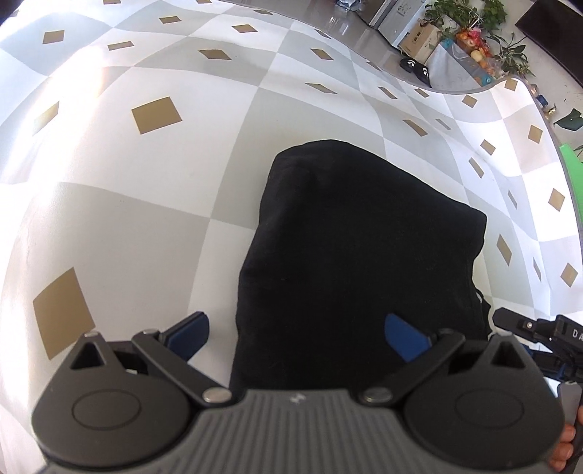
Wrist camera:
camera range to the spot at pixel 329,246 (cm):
18.7
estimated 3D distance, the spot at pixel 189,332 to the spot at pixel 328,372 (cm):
8.9
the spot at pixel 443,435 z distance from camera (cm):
4.1
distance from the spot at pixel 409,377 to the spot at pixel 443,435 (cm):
2.5
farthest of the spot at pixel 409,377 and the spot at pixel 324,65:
spot at pixel 324,65
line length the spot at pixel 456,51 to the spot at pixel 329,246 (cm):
212.3
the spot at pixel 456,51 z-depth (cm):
128.9
